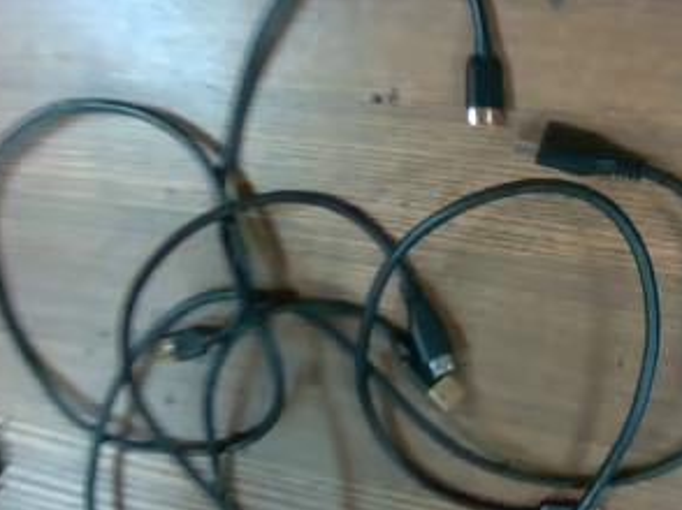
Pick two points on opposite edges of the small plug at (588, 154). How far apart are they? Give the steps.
Real size ≈ 4.2 cm
Edges: (541, 141), (644, 171)
Size in the image = √((644 - 541)² + (171 - 141)²) = 107 px
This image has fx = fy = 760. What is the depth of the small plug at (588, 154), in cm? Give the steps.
Depth = focal length × real size / size in the image = 760 × 4.2 / 107 = 29.8 cm
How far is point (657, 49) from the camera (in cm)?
29.5
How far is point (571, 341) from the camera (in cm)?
33.2
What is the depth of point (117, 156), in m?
0.370
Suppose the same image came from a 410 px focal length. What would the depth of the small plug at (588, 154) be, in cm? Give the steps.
Depth = focal length × real size / size in the image = 410 × 4.2 / 107 = 16.1 cm
